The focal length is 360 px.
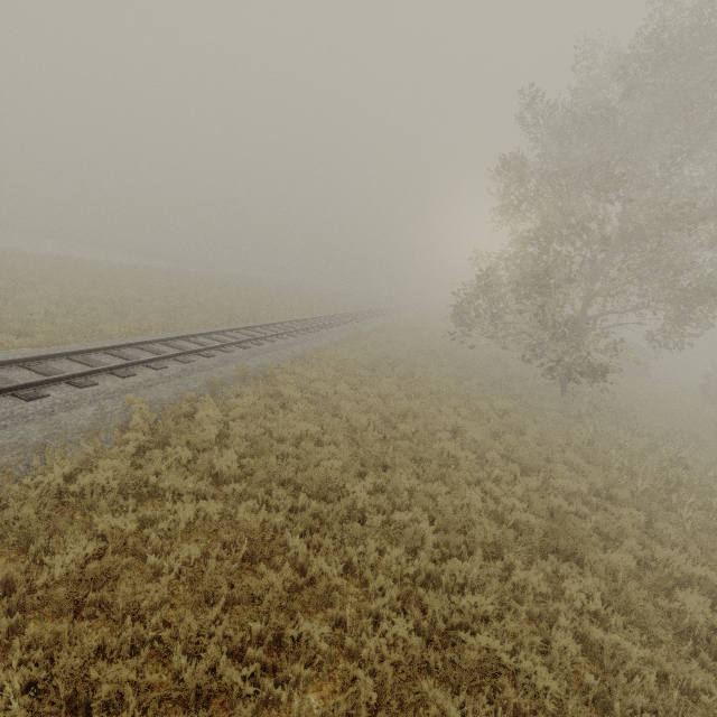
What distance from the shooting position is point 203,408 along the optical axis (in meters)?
9.12

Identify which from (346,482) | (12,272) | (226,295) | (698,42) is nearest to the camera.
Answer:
(346,482)

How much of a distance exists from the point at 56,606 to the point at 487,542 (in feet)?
21.0

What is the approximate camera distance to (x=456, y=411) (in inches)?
518

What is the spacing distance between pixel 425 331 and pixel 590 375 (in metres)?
18.8

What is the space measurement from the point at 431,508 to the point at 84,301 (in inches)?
782

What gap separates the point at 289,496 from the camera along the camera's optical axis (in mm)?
7223

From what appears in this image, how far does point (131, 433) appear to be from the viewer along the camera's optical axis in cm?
764

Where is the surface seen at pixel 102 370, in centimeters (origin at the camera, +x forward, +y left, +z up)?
(929, 663, -30)

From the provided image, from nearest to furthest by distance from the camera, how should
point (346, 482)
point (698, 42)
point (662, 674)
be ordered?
point (662, 674), point (346, 482), point (698, 42)

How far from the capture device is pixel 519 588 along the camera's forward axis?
5.75 meters

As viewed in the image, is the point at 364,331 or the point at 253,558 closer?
the point at 253,558

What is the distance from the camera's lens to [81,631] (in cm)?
384

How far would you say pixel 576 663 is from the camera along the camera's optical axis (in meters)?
4.91

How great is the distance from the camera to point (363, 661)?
428 centimetres

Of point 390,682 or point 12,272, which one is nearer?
point 390,682

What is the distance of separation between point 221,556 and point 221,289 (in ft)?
104

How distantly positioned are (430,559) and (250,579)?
308 cm

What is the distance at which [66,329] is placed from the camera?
44.8ft

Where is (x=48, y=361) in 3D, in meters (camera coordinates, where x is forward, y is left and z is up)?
(9.53, 8.24, -0.07)

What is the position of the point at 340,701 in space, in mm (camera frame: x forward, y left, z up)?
(3982, 205, -3814)

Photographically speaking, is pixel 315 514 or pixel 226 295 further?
pixel 226 295
